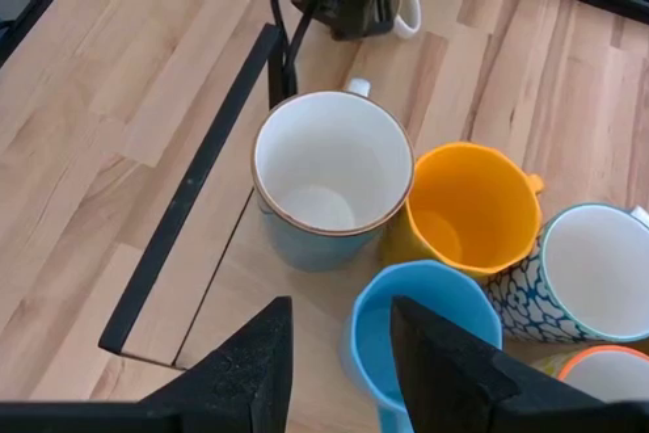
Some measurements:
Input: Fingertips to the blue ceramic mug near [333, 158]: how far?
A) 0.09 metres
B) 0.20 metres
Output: B
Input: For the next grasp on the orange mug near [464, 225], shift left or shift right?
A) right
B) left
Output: A
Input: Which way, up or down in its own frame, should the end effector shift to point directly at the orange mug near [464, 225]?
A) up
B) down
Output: B
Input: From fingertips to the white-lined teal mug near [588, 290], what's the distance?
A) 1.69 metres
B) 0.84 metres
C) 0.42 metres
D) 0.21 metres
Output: D
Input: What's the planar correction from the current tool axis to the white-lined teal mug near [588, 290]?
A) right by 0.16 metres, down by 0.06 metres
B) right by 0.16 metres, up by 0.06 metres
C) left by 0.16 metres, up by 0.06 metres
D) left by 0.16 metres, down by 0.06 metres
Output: A
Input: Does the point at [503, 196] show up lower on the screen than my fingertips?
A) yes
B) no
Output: B
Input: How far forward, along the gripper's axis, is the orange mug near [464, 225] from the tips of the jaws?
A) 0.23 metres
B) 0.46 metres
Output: A
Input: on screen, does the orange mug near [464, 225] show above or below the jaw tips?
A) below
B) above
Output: B
